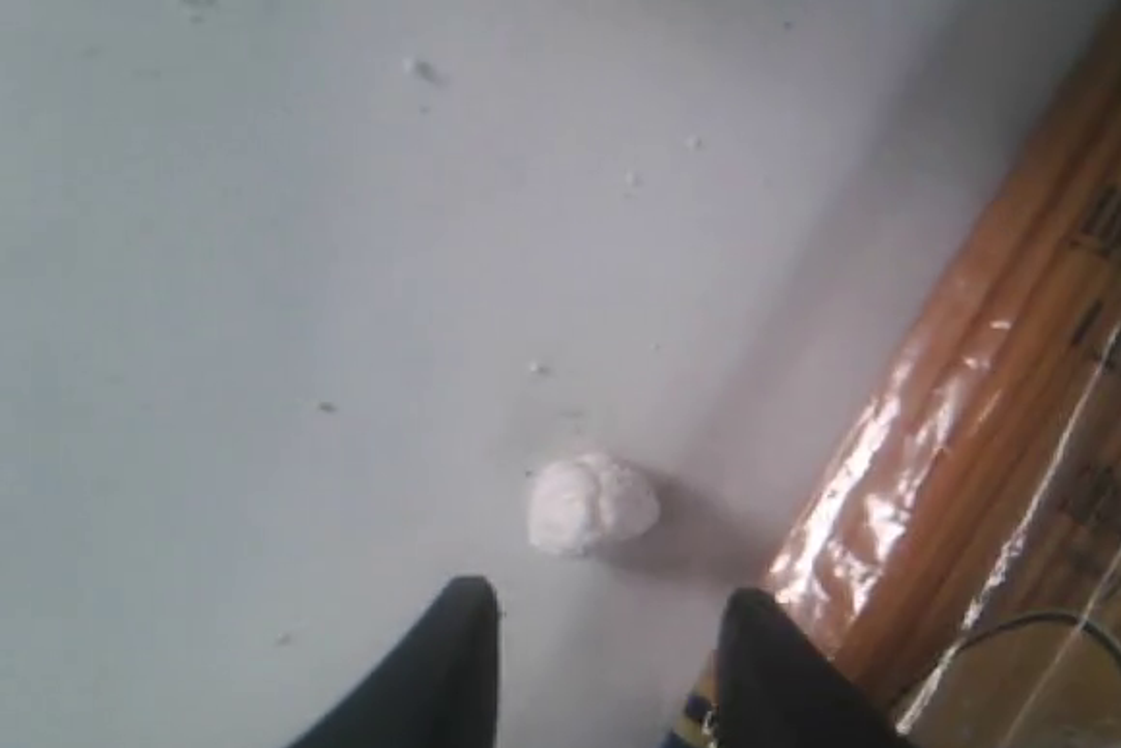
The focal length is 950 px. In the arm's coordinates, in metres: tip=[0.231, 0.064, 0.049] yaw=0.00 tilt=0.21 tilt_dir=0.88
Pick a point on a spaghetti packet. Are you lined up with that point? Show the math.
Spaghetti packet: pixel (1042, 447)
Where the gripper would land: (586, 574)
Offset right in the image ≈ 0.063 m
Offset up in the image ≈ 0.027 m
Image right, in the arm's axes = (cos(yaw), sin(yaw)) = (cos(0.00), sin(0.00)) = (1.000, 0.000)
Image up, in the arm's axes = (-sin(yaw), cos(yaw)) = (0.000, 1.000)
Move = offset right × image right + offset up × image up = 0.063 × (1.000, 0.000) + 0.027 × (0.000, 1.000) = (0.063, 0.027) m
New position = tip + move = (0.231, 0.064) + (0.063, 0.027) = (0.294, 0.091) m
Distance to move = √(0.063² + 0.027²) = 0.069 m
Lined up (within 0.02 m)? 0.069 ≥ 0.02, so no
